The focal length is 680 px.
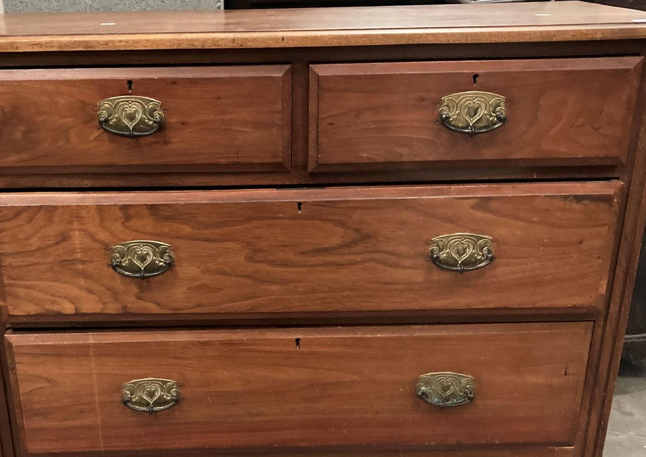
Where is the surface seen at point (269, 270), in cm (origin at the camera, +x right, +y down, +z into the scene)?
(-8, 6, 100)

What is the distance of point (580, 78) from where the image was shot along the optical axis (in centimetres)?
93

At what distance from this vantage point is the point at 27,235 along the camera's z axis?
3.17ft

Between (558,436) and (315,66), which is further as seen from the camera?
(558,436)

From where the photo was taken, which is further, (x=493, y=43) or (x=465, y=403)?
(x=465, y=403)

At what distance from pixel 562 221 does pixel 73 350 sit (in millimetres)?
751

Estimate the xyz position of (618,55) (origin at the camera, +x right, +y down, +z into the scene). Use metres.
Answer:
(0.40, -0.23, 0.94)

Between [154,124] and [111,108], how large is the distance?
0.06m

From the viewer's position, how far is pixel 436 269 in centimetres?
101

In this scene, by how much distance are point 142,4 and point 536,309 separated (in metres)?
0.91

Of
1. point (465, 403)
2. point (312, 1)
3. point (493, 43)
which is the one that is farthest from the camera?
point (312, 1)

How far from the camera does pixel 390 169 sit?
0.97m

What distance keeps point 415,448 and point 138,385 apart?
46cm

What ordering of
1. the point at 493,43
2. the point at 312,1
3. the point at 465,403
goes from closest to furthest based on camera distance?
the point at 493,43 < the point at 465,403 < the point at 312,1

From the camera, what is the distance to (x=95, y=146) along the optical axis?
0.93 meters

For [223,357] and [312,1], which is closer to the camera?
[223,357]

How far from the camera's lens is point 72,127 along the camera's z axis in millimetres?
921

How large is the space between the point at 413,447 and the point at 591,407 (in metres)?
0.29

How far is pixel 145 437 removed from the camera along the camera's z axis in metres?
1.09

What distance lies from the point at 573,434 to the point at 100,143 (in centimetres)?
87

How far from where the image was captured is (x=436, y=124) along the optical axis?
0.94 meters

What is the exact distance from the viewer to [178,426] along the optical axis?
108 cm

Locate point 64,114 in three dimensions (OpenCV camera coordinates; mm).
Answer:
(-346, -153, 915)
